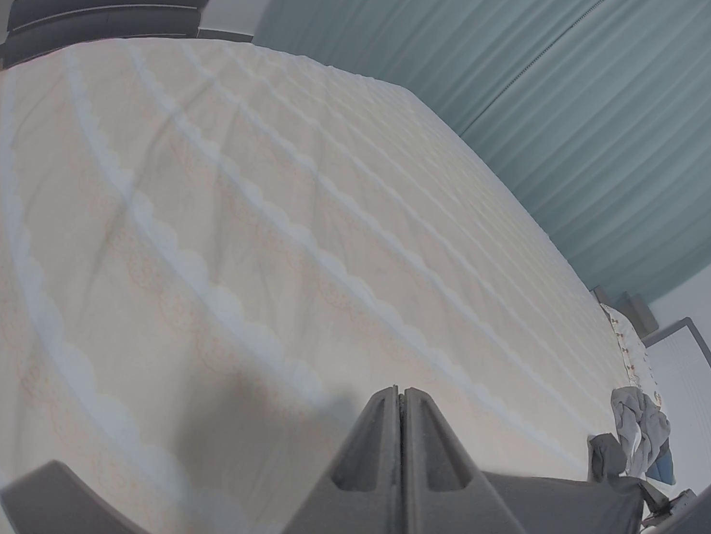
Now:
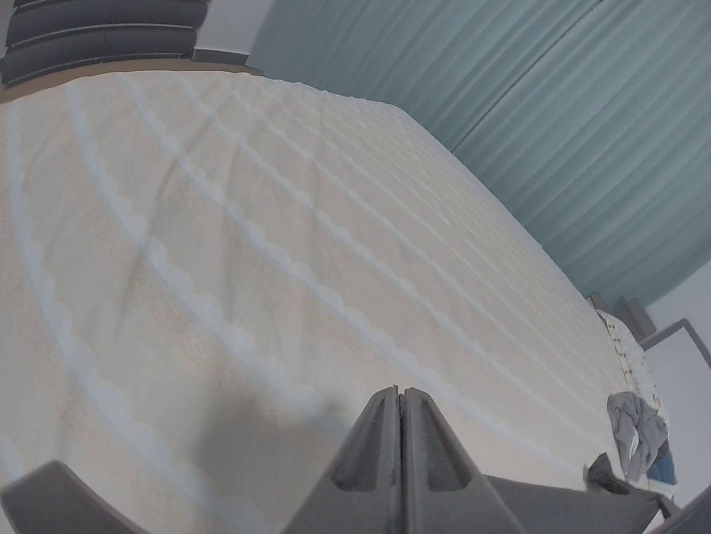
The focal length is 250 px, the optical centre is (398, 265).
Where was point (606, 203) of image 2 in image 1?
[614, 196]
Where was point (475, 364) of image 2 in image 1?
[486, 346]
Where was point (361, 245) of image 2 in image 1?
[367, 214]
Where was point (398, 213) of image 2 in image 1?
[406, 186]
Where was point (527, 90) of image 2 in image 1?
[538, 77]
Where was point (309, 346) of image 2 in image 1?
[305, 316]
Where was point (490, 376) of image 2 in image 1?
[501, 360]
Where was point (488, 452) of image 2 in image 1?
[498, 443]
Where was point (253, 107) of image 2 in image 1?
[257, 74]
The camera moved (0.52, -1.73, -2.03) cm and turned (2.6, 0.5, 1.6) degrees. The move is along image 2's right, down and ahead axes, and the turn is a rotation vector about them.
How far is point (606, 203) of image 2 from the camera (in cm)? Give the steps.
Same point in image 1: (614, 196)
Lens distortion: too large to triangulate
Estimated depth ≈ 117.6 cm
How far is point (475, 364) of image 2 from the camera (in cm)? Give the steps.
Same point in image 1: (486, 346)
Lens distortion: small
With the camera's turn undone = (486, 346) rotated by (-2.6, -0.5, -1.6) degrees = (487, 356)
Parallax in x = 487 - 475 = 12 px
Pixels from centre = 487 - 398 = 89 px
Depth = (focal length * move right - pixels from centre * move ahead) / parallax = (250 * 0.52 - 89 * (-2.03)) / 12 = (130 - (-180.67)) / 12 = 310.67 / 12 = 25.9 cm
